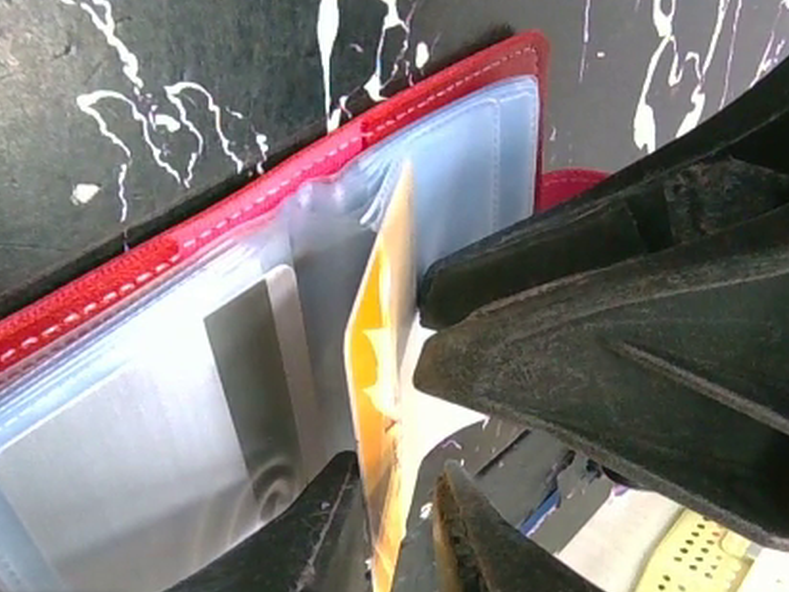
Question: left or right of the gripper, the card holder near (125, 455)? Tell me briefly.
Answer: Left, that's it.

